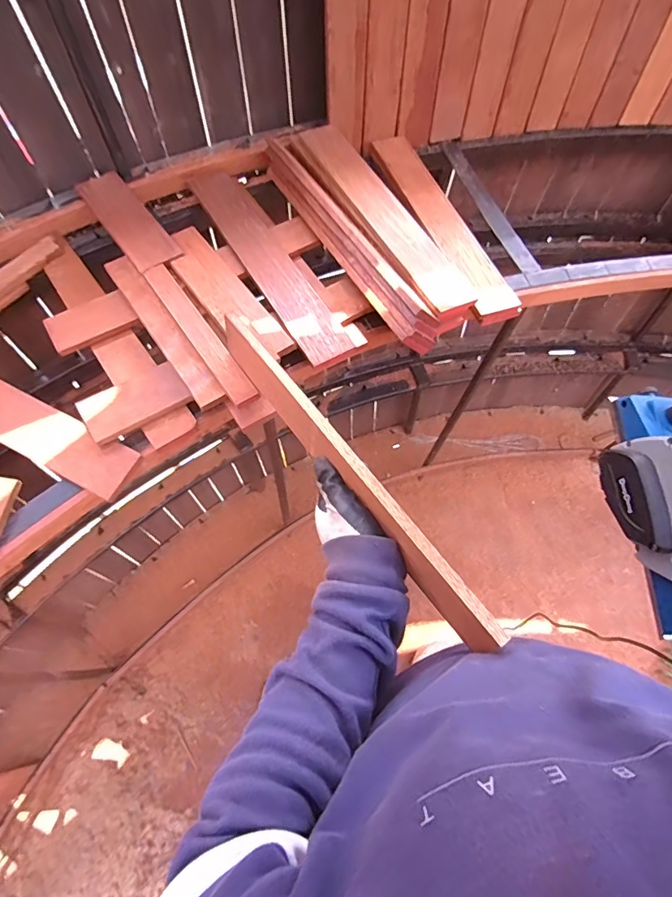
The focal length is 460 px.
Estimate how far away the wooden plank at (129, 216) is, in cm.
66.2
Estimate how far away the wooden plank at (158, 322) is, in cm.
59.0
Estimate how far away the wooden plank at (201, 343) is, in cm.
57.9
